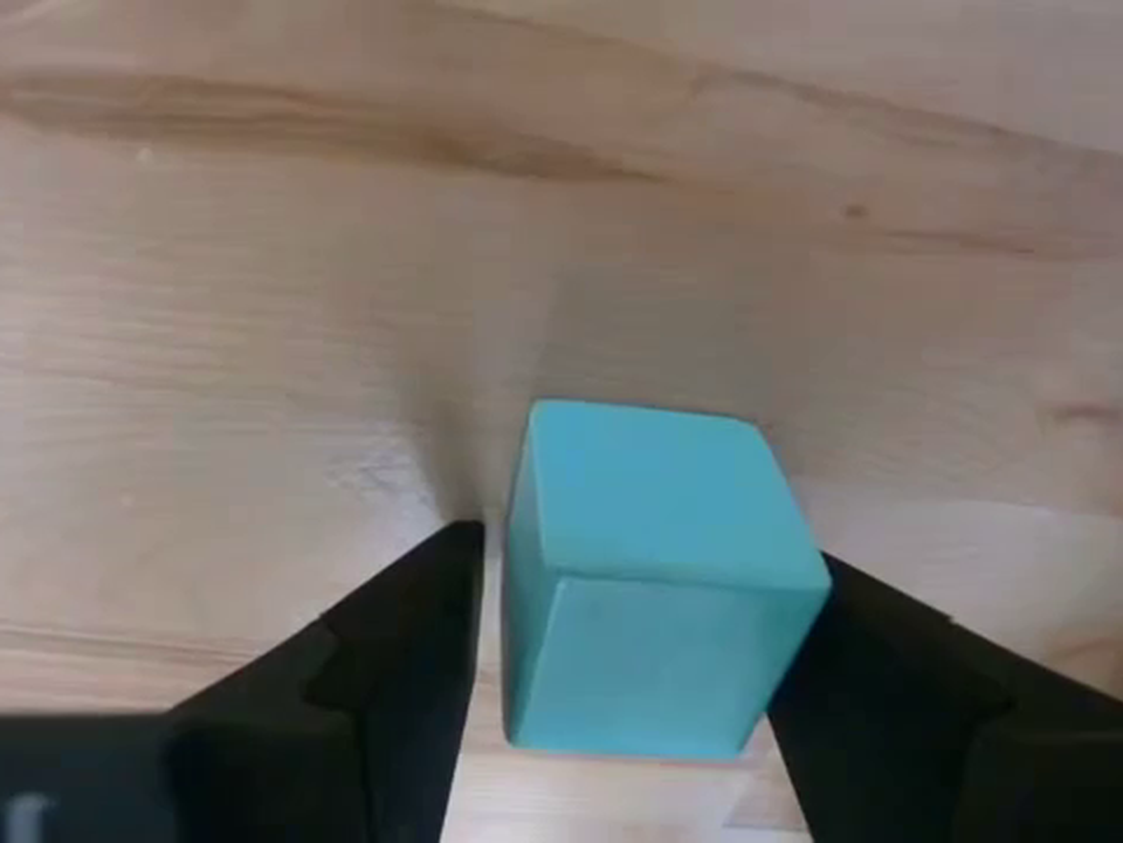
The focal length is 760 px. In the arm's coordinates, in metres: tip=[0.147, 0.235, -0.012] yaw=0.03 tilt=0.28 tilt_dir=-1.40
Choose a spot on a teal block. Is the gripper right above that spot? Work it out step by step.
Teal block: pixel (653, 563)
Spot straight below the gripper: (618, 543)
Offset right in the image ≈ 0.000 m
Offset up in the image ≈ 0.024 m (measured in the arm's xy plane; from this camera angle, the point appears below the landing spot)
Image right, in the arm's axes = (cos(yaw), sin(yaw)) = (cos(0.03), sin(0.03)) = (1.000, 0.030)
Image up, in the arm's axes = (-sin(yaw), cos(yaw)) = (-0.030, 1.000)
Move = offset right × image right + offset up × image up = 0.000 × (1.000, 0.030) + 0.024 × (-0.030, 1.000) = (-0.001, 0.024) m
Goal = tip + move = (0.147, 0.235) + (-0.001, 0.024) = (0.146, 0.259) m
Length of the move = √((-0.001)² + 0.024²) = 0.024 m
Lined up (within 0.02 m)? 0.024 ≥ 0.02, so no
